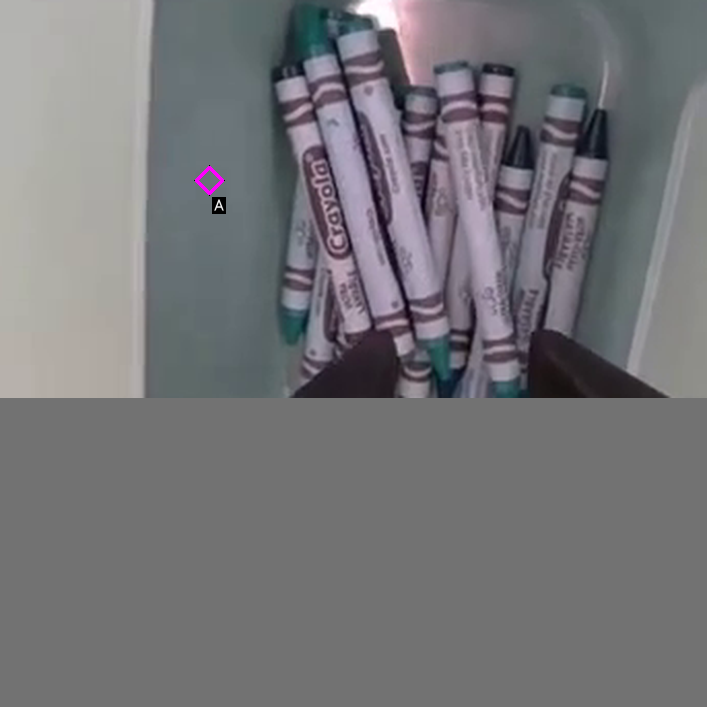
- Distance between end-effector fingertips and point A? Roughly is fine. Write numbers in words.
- seven centimetres
